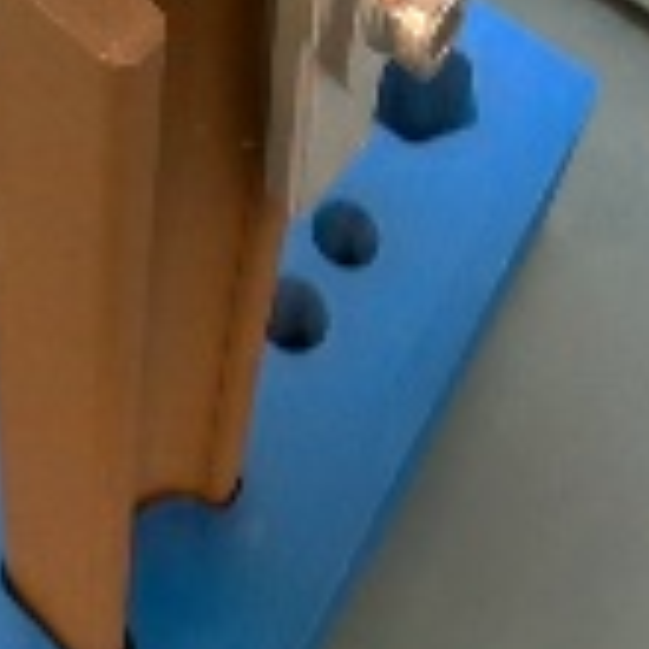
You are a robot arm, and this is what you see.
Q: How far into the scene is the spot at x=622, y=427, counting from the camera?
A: Approx. 301 millimeters
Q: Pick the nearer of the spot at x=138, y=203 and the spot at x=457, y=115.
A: The spot at x=138, y=203
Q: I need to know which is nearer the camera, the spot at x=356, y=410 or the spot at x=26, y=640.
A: The spot at x=26, y=640
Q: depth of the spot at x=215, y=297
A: Approx. 167 millimeters
